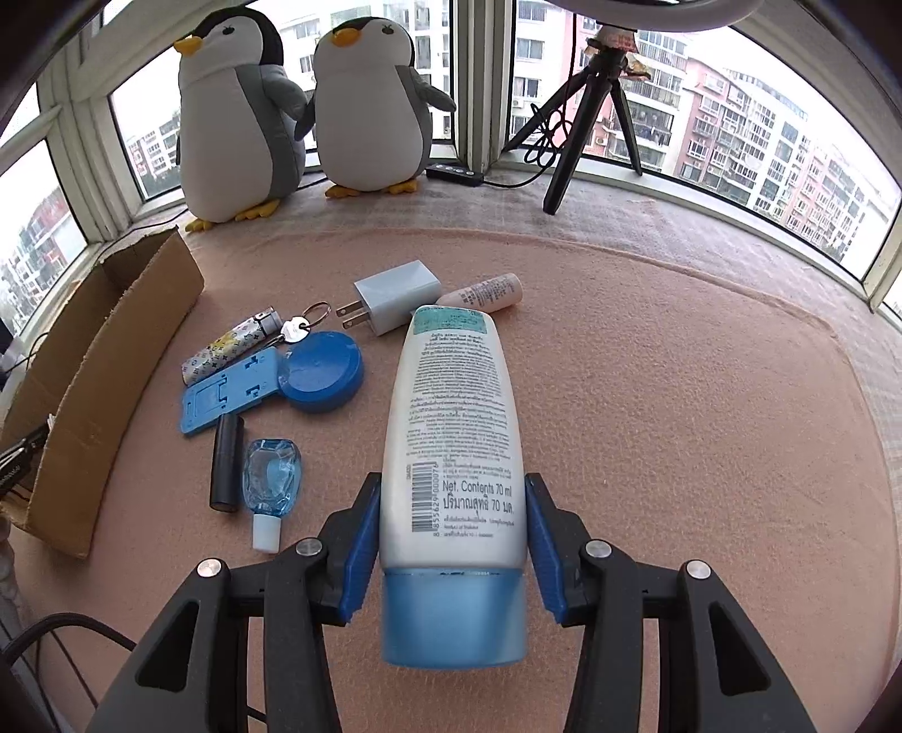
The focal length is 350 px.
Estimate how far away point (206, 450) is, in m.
0.17
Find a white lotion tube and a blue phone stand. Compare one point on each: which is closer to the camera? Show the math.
White lotion tube: at (454, 406), depth ≈ 11.3 cm
Blue phone stand: at (226, 398), depth ≈ 18.0 cm
Comparison: 11.3 < 18.0
Closer: white lotion tube
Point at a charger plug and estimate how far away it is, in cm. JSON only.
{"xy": [395, 296], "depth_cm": 19.7}
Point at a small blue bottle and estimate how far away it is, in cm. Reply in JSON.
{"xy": [271, 480], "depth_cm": 14.5}
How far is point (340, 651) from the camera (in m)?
0.11
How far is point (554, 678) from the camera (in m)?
0.11
